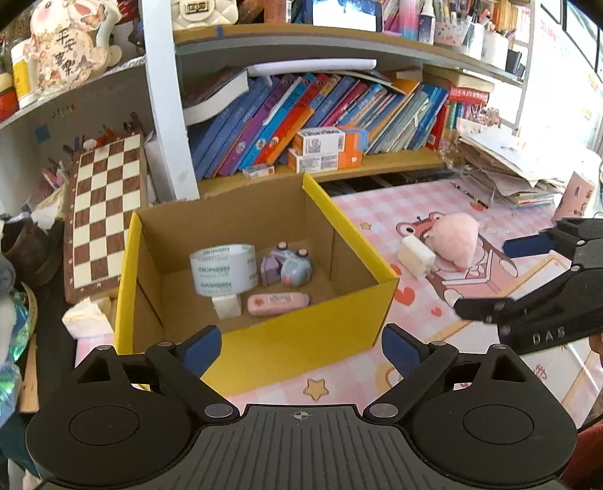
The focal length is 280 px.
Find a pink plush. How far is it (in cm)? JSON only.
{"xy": [451, 237], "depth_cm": 37.9}
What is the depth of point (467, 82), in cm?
56.9
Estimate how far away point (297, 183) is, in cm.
38.1
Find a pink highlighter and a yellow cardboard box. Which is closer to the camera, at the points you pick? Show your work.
Pink highlighter: at (260, 305), depth ≈ 33.2 cm
Yellow cardboard box: at (166, 274), depth ≈ 39.3 cm
Depths: 33.2 < 39.3
Closer to the camera: pink highlighter
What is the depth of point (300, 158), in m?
0.512
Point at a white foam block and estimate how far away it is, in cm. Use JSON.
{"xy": [415, 256], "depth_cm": 37.9}
